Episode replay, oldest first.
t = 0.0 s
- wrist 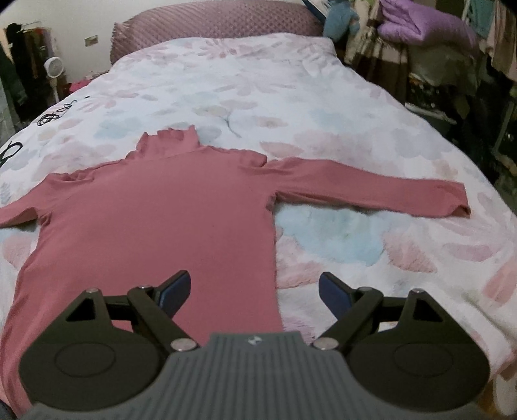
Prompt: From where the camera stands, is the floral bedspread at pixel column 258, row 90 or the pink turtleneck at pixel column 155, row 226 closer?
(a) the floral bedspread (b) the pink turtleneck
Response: b

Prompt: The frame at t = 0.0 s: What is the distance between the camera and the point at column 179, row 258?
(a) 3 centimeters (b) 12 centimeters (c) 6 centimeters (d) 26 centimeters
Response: d

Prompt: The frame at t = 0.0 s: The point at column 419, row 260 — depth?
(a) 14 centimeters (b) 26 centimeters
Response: b

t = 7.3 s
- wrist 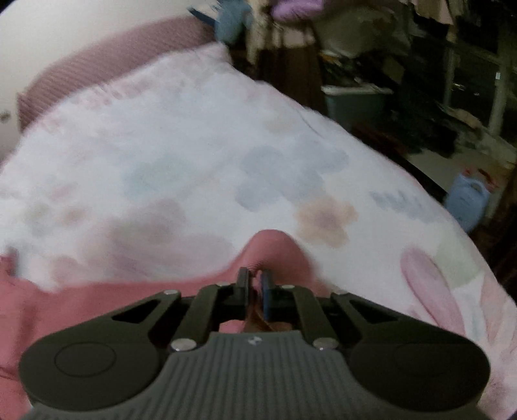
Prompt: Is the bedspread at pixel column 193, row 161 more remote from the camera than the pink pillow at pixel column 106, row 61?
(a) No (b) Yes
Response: a

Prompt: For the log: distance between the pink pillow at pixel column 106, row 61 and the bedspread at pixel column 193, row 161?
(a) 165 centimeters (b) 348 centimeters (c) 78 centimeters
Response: a

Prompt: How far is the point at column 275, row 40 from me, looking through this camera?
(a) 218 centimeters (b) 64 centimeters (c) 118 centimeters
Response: c

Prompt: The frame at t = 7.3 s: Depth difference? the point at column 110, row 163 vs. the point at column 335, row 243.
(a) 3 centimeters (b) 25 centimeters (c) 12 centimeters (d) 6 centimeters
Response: b

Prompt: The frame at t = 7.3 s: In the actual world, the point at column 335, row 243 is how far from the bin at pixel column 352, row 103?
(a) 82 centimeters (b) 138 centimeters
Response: b

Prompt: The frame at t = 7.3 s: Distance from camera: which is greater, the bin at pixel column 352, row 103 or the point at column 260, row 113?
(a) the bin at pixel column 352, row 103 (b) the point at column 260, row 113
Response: a

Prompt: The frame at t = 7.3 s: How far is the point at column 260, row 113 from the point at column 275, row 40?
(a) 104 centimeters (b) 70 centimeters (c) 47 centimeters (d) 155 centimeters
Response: a

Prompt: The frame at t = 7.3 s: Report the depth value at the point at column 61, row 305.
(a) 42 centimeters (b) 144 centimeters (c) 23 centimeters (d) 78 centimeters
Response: c

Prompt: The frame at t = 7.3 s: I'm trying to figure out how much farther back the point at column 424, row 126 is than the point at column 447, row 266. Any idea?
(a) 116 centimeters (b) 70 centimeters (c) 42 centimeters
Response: a

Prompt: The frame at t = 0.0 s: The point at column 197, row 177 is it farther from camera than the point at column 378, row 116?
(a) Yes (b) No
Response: b

